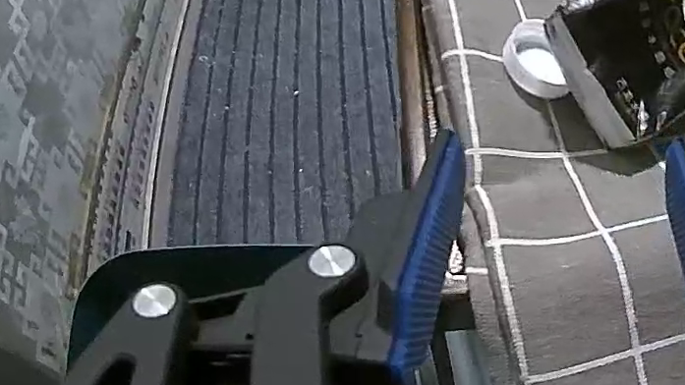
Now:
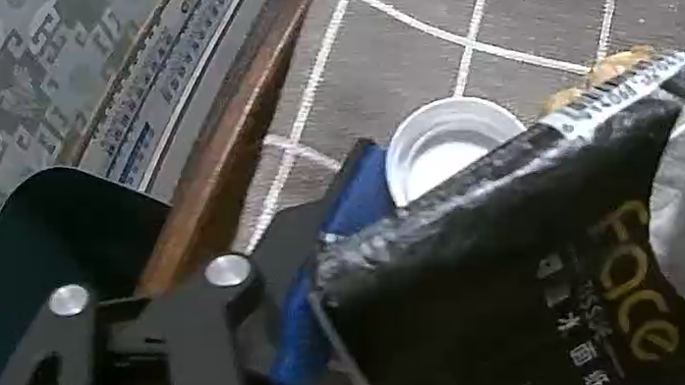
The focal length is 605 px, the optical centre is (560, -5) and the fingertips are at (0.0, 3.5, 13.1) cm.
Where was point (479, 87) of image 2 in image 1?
[532, 13]
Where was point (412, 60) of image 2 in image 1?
[493, 4]
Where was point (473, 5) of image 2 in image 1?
out of view
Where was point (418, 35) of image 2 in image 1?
out of view
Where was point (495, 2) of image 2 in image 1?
out of view
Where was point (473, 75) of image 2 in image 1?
[525, 7]
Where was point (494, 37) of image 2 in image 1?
out of view
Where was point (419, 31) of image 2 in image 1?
out of view
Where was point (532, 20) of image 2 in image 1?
out of view
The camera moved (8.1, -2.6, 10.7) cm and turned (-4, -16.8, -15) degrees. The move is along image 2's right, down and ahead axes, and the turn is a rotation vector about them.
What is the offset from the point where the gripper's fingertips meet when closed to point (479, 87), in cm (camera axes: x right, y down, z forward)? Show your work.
Same point in image 1: (532, 13)
Lens distortion: small
Without the rotation = (532, 13) rotated by (4, 16.8, 15) degrees = (712, -14)
Shift in x = 712 - 479 = 233 px
Pixels from centre = 712 - 560 = 152 px
Depth = (focal length * move right - pixels from centre * move ahead) / shift = (605 * 8.1 - 152 * 10.7) / 233 = (4900.5 - 1626.4) / 233 = 3274.1 / 233 = 14.1 cm
Right of the camera = (x - centre x) * depth / focal length = (479 - 560) * 14.1 / 605 = -1.9 cm
Down from the camera = (y - centre y) * depth / focal length = (87 - (-5)) * 14.1 / 605 = 2.1 cm
From the fingertips = (right, down, depth) - fingertips = (-1.9, 2.1, 14.1) - (0.0, 3.5, 13.1) = (-1.9, -1.4, 1.0) cm
Between the fingers? maybe
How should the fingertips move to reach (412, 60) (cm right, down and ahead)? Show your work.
Same point in image 1: (493, 4)
Lens distortion: small
Without the rotation = (493, 4) rotated by (4, 16.8, 15) degrees = (676, -33)
Shift in x = 676 - 412 = 264 px
Pixels from centre = 676 - 560 = 116 px
Depth = (focal length * move right - pixels from centre * move ahead) / shift = (605 * 8.1 - 116 * 10.7) / 264 = (4900.5 - 1241.2) / 264 = 3659.3 / 264 = 13.9 cm
Right of the camera = (x - centre x) * depth / focal length = (412 - 560) * 13.9 / 605 = -3.4 cm
Down from the camera = (y - centre y) * depth / focal length = (60 - (-5)) * 13.9 / 605 = 1.5 cm
From the fingertips = (right, down, depth) - fingertips = (-3.4, 1.5, 13.9) - (0.0, 3.5, 13.1) = (-3.4, -2.0, 0.8) cm
Between the fingers? maybe
